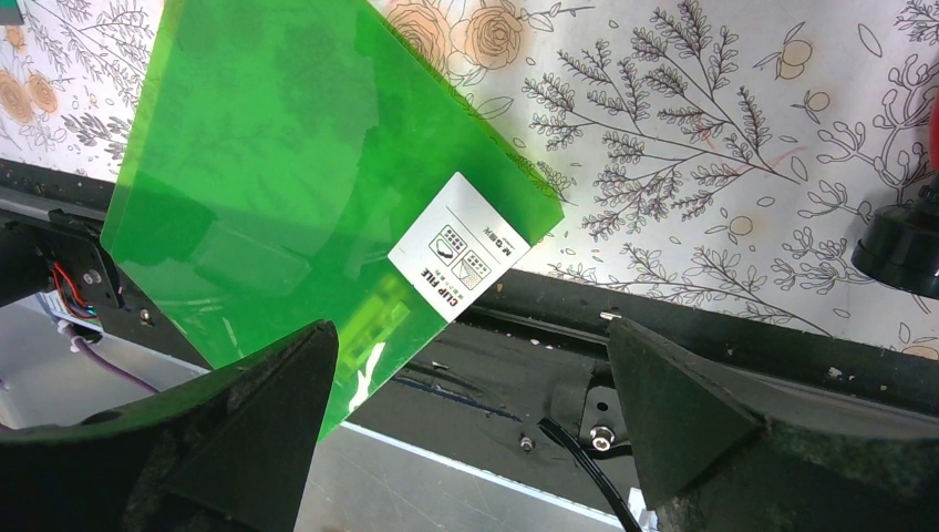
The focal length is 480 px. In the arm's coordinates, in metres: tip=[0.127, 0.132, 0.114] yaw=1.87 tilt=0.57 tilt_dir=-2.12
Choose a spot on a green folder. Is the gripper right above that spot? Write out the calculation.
Green folder: at (305, 137)
Where the gripper would land: (551, 228)
Offset right in the image ≈ -0.152 m
Offset up in the image ≈ 0.030 m
Image right, in the arm's axes = (cos(yaw), sin(yaw)) = (cos(1.87), sin(1.87)) = (-0.295, 0.956)
Image up, in the arm's axes = (-sin(yaw), cos(yaw)) = (-0.956, -0.295)
Move = offset right * image right + offset up * image up = -0.152 * (-0.295, 0.956) + 0.030 * (-0.956, -0.295) = (0.016, -0.154) m
Goal = tip + move = (0.127, 0.132) + (0.016, -0.154) = (0.143, -0.022) m
Length of the move = sqrt(0.016^2 + (-0.154)^2) = 0.155 m
Lined up (within 0.02 m)? 0.155 >= 0.02, so no
